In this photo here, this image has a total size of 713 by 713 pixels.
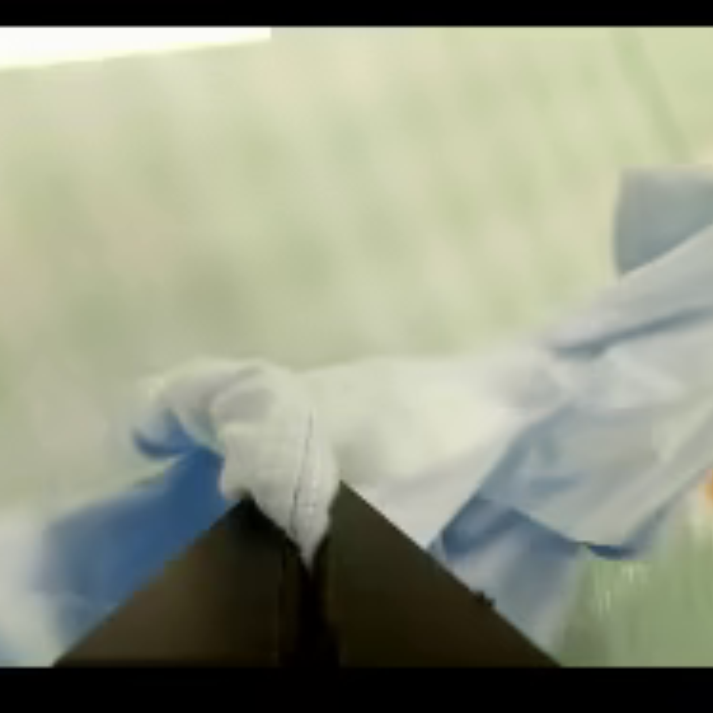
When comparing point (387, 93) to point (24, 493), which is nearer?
point (24, 493)

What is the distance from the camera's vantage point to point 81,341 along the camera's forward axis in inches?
19.54

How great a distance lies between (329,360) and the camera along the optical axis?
0.567 metres

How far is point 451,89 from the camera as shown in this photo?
699mm

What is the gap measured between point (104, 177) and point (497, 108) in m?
0.331

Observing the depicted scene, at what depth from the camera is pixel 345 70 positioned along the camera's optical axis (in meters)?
0.650

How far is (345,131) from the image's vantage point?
2.076ft

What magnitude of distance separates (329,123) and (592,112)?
0.853ft

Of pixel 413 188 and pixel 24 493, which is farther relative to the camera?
pixel 413 188

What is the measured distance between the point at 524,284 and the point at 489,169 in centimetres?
9.2

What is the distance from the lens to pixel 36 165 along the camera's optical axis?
501mm

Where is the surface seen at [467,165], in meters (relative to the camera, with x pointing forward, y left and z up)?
(0.681, -0.081, 0.141)

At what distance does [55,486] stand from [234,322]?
145mm

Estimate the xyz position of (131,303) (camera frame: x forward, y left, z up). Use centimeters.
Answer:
(51.8, 12.8, 3.0)

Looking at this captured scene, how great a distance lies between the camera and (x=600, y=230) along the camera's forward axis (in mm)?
728

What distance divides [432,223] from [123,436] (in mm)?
276

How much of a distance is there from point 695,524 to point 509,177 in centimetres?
29.0

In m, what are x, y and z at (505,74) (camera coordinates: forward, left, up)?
(0.733, -0.118, 0.224)

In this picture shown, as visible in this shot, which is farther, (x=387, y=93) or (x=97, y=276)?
(x=387, y=93)

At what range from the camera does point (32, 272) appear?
489 mm

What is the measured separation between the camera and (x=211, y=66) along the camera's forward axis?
22.94 inches
